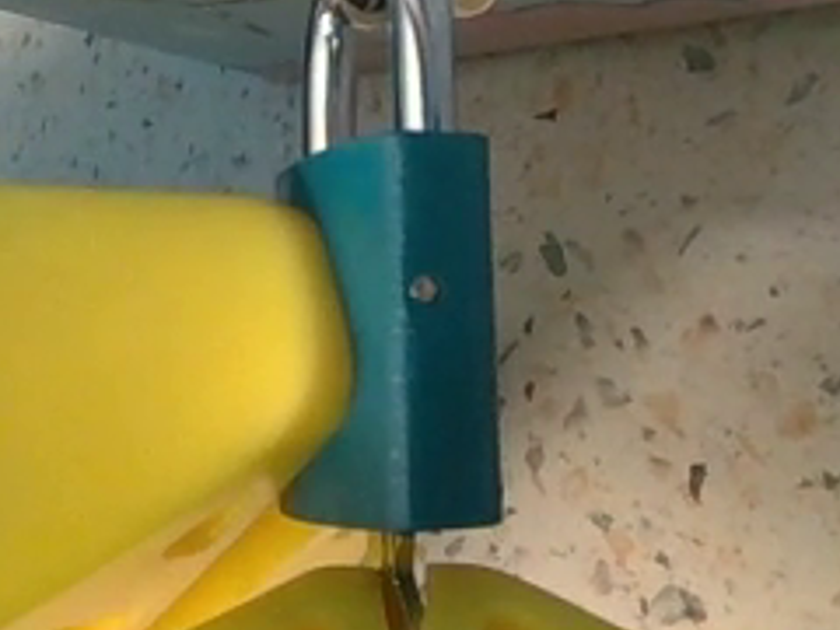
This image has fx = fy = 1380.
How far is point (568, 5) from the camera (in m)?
0.132
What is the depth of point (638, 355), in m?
0.140
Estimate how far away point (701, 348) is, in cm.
13.5
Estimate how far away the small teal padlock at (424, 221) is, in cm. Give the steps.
True size ~ 1.1 cm
Endpoints: (317, 223), (488, 221)
Apparent size = sqrt((488 - 317)**2 + (223 - 221)**2) = 171 px
Depth = focal length * true size / apparent size = 1380 * 1.1 / 171 = 8.9 cm
